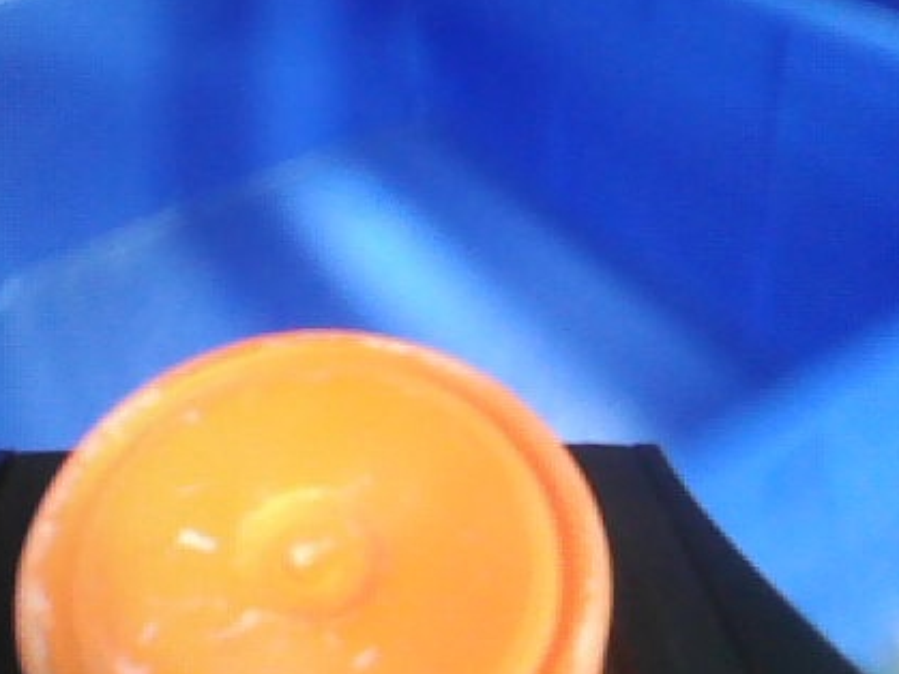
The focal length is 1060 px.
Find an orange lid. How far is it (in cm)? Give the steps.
Position in the image: (318, 557)
Opposite edges: (24, 553), (606, 553)
Size in the image = 606 - 24 = 582 px
Real size ~ 4.7 cm
Depth = focal length * real size / size in the image = 1060 * 4.7 / 582 = 8.6 cm
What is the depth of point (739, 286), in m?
0.466
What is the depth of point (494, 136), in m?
0.599
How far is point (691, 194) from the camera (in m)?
0.472
